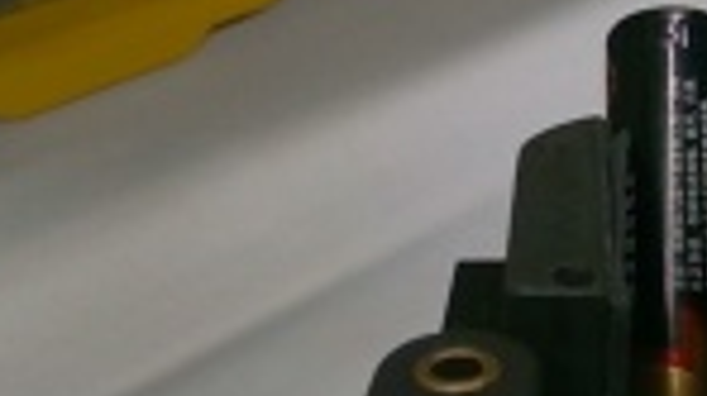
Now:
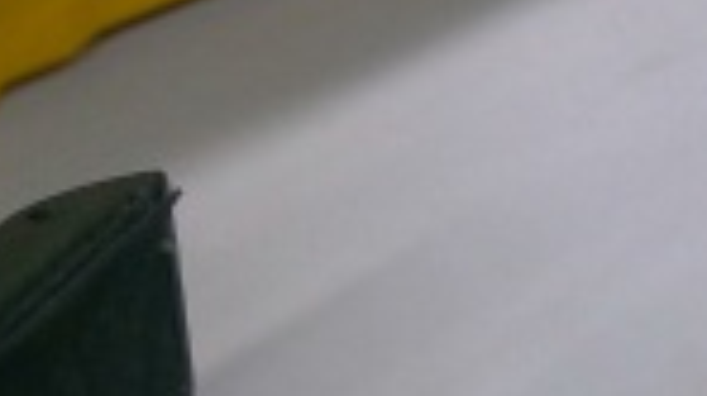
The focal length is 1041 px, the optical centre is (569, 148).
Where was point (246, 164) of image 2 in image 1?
[401, 102]
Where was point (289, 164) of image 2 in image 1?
[434, 105]
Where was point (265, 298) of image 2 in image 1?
[419, 207]
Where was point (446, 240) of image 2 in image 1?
hidden
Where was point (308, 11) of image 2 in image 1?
out of view
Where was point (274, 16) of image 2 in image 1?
out of view
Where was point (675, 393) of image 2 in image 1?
out of view
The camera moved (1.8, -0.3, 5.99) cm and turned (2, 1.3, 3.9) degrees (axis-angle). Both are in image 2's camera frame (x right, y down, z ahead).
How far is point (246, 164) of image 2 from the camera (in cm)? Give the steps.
In image 1: (401, 102)
Lens distortion: small
Corrected for the turn = (401, 102) rotated by (-2, -1.3, -3.9) degrees = (375, 151)
Parallax in x = 375 − 246 = 129 px
Pixels from centre = 375 − 569 = -194 px
Depth = (focal length × move right − pixels from centre × move ahead) ÷ parallax = (1041 × 1.8 − (-194) × 5.99) ÷ 129 = (1873.8 − (-1162.06)) ÷ 129 = 3035.86 ÷ 129 = 23.5 cm
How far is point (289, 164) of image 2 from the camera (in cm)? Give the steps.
In image 1: (434, 105)
Lens distortion: small
Corrected for the turn = (434, 105) rotated by (-2, -1.3, -3.9) degrees = (409, 151)
Parallax in x = 409 − 289 = 120 px
Pixels from centre = 409 − 569 = -160 px
Depth = (focal length × move right − pixels from centre × move ahead) ÷ parallax = (1041 × 1.8 − (-160) × 5.99) ÷ 120 = (1873.8 − (-958.4)) ÷ 120 = 2832.2 ÷ 120 = 23.6 cm
